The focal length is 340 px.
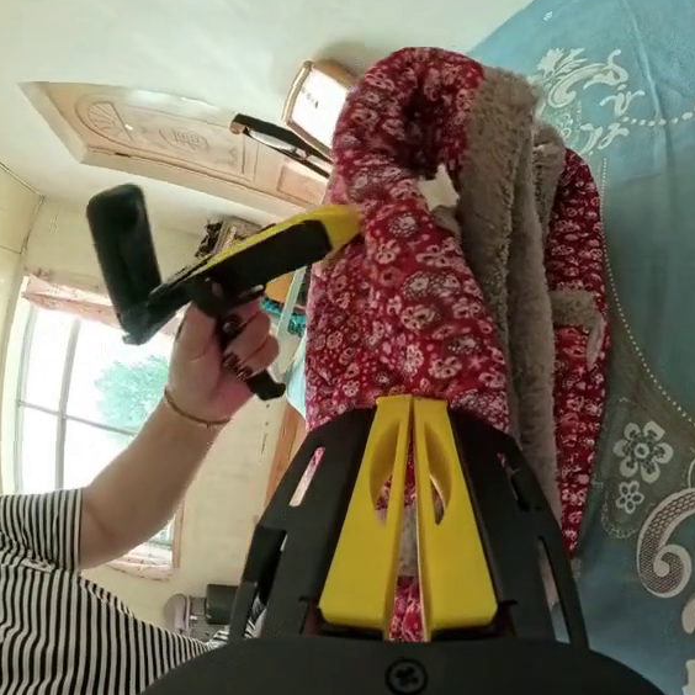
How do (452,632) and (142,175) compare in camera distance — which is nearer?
(452,632)

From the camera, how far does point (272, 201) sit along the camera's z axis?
2364 millimetres

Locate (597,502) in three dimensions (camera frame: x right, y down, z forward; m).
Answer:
(0.170, 0.102, 0.178)

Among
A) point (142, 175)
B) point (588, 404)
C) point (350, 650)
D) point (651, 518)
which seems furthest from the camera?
point (142, 175)

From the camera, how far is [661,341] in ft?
0.566

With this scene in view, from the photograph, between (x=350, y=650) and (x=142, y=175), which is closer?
(x=350, y=650)

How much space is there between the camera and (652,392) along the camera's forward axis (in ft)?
0.553

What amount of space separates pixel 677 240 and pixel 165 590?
506.1 centimetres

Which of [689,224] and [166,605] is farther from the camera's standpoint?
[166,605]

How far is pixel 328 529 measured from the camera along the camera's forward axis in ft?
0.228

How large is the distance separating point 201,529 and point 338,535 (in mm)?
4281

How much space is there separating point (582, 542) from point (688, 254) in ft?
0.740

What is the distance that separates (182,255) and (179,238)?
0.631 ft

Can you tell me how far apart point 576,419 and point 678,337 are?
0.095 metres

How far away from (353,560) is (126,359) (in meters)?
4.075

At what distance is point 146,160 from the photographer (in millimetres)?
2173

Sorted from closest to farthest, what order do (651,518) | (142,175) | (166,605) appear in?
(651,518) < (142,175) < (166,605)

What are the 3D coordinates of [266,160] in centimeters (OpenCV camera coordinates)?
(-49.6, -109.4, 189.5)

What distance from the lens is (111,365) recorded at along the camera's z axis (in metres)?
3.326

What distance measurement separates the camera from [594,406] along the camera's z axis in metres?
0.190

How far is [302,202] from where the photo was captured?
233.8 cm

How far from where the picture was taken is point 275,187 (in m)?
2.218

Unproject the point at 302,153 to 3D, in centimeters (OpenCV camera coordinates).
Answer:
(-23.2, -89.9, 150.0)
